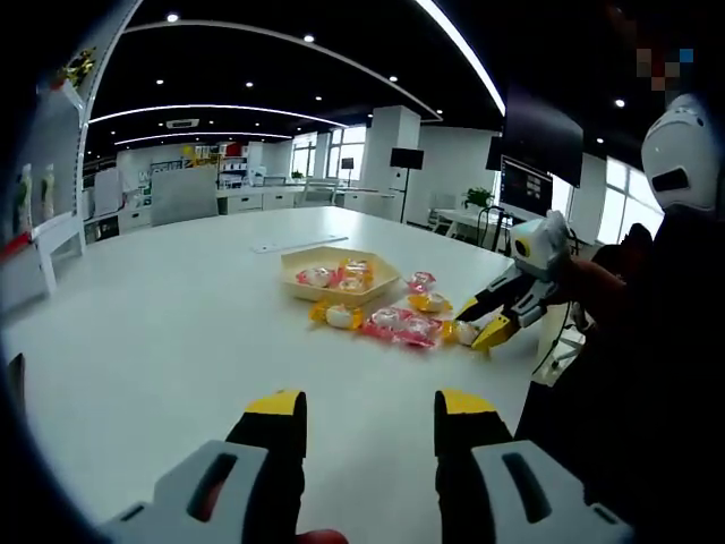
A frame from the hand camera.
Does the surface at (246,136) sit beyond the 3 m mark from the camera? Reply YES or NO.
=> YES
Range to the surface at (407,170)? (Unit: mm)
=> 3969 mm
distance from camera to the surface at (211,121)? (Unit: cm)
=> 436.6 cm
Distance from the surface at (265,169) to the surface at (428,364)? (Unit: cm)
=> 704.6 cm
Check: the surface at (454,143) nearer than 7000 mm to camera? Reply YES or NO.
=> YES
